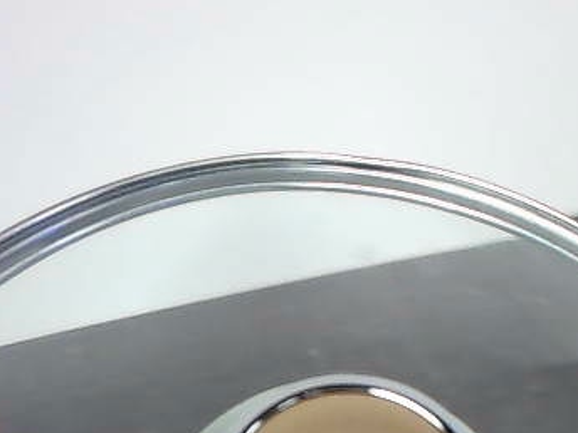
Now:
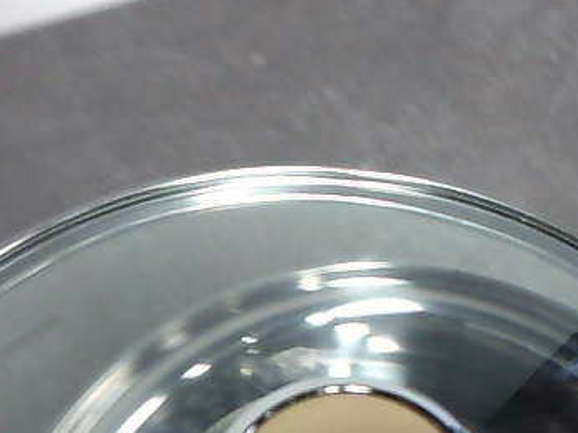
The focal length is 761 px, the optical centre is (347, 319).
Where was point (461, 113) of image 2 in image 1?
out of view
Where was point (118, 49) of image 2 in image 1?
[435, 284]
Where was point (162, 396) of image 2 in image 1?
out of view
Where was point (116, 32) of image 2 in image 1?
[434, 272]
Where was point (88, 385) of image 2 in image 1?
out of view
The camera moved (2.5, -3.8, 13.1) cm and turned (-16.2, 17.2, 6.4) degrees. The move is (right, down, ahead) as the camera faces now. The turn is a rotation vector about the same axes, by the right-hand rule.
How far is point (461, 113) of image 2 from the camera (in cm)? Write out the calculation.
Same point in image 1: out of view, so can't triangulate
Estimated depth ≈ 56.5 cm
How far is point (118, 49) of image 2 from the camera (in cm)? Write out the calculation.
Same point in image 1: (435, 284)
Lens distortion: small
With the camera's turn undone = (435, 284) rotated by (16.2, -17.2, -6.4) degrees = (184, 59)
Shift in x = 184 − 118 = 66 px
Pixels from centre = 184 − 347 = -163 px
Depth = (focal length × move right − pixels from centre × move ahead) ÷ shift = (761 × 2.5 − (-163) × 13.1) ÷ 66 = (1902.5 − (-2135.3)) ÷ 66 = 4037.8 ÷ 66 = 61.2 cm
